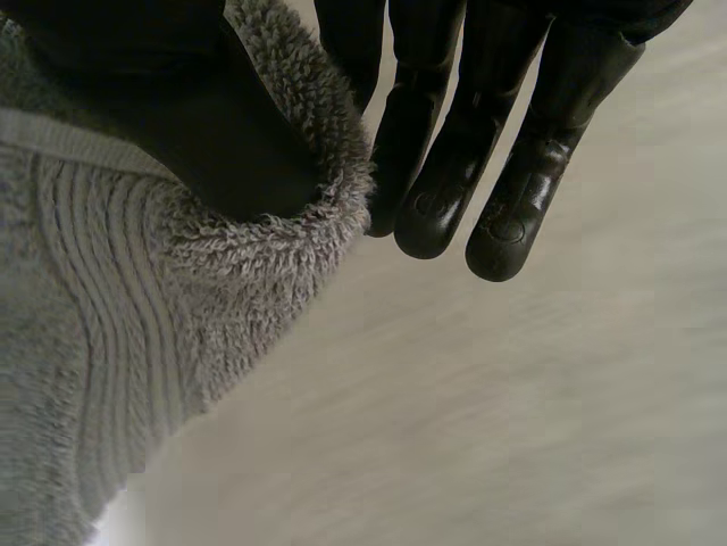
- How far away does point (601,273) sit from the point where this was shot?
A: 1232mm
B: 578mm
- B
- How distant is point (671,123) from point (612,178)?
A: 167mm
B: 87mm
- B
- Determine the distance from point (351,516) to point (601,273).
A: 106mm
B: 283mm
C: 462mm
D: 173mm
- C
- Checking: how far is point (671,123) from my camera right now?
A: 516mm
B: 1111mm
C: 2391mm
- A
